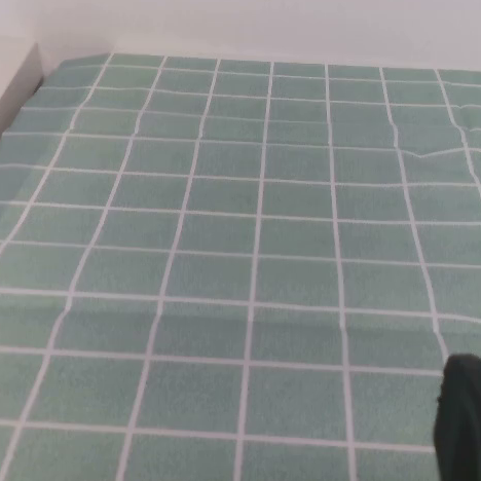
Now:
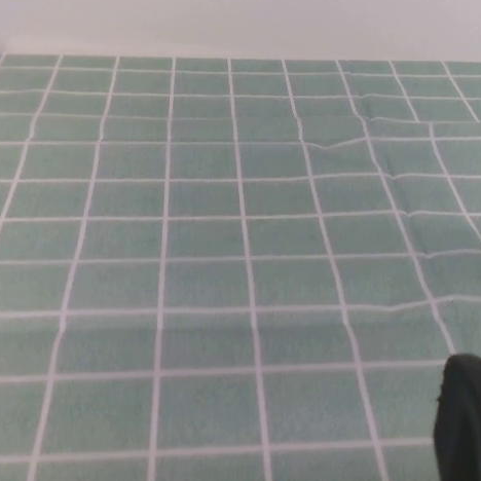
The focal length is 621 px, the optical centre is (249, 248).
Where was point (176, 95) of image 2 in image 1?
[273, 98]
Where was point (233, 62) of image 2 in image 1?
[331, 67]
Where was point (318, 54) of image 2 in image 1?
[416, 63]
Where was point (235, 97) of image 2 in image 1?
[331, 102]
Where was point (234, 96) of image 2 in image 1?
[330, 101]
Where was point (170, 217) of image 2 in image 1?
[263, 215]
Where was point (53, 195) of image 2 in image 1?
[155, 188]
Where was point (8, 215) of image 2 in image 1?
[113, 204]
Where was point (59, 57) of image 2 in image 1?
[163, 57]
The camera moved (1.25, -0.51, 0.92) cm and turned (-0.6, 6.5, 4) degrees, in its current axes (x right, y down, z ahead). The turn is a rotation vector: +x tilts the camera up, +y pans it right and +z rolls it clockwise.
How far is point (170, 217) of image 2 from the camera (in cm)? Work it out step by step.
In image 1: (263, 215)
Lens distortion: small
Without the rotation = (263, 215) rotated by (0.6, -6.5, -4) degrees = (190, 210)
Parallax in x = 190 - 170 = 20 px
Pixels from centre = 190 - 249 = -59 px
Depth = (focal length · move right - pixels from centre · move ahead) / parallax = (621 · 1.25 - (-59) · 0.92) / 20 = (776.25 - (-54.28)) / 20 = 830.53 / 20 = 41.5 cm
